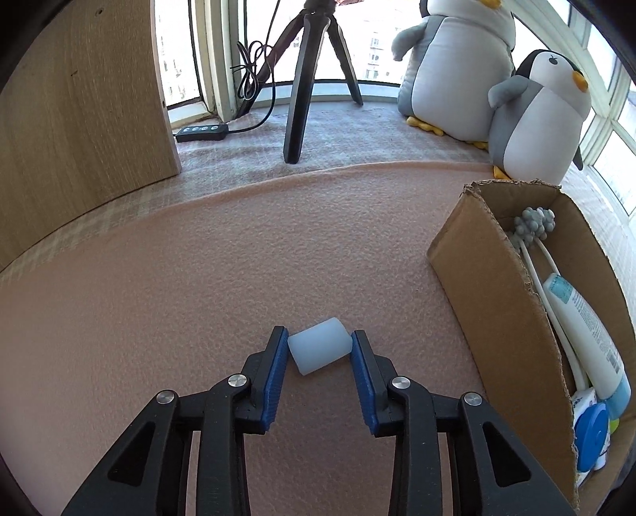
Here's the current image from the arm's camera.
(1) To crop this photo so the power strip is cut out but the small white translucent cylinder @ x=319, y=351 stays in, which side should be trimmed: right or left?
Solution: left
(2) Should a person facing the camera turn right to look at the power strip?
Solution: yes
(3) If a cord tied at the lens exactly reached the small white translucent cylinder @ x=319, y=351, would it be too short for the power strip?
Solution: yes
